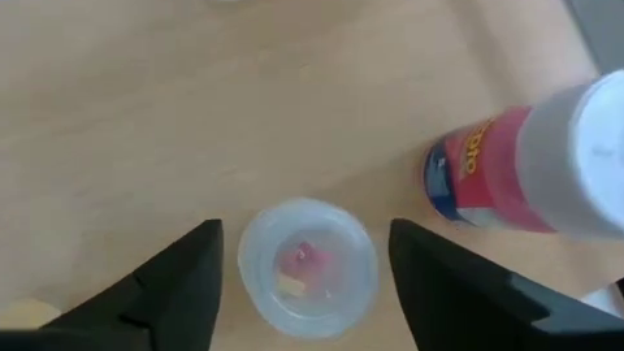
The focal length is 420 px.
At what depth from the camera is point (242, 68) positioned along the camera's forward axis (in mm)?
161

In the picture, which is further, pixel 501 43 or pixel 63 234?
pixel 501 43

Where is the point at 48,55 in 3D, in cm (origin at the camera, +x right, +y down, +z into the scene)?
(-9.9, -4.5, 14.9)

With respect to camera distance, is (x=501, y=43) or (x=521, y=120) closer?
(x=521, y=120)

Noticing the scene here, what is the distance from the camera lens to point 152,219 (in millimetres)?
150

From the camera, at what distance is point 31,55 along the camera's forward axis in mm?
148

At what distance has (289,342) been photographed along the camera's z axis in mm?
154

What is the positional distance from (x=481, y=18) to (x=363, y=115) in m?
0.066

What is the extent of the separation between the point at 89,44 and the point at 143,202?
0.063 metres

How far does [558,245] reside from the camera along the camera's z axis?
171mm

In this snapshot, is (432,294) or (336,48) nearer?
(432,294)

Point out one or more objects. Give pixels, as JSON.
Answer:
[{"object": "small clear bottle", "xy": [306, 265]}]

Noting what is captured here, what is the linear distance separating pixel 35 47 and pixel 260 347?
0.139m

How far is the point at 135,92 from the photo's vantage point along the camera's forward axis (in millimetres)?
153

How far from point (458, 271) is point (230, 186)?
9.8cm

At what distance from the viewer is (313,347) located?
155 millimetres

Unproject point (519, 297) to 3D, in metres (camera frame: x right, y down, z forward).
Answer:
(0.032, 0.019, 0.068)

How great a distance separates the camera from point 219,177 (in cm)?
15.6
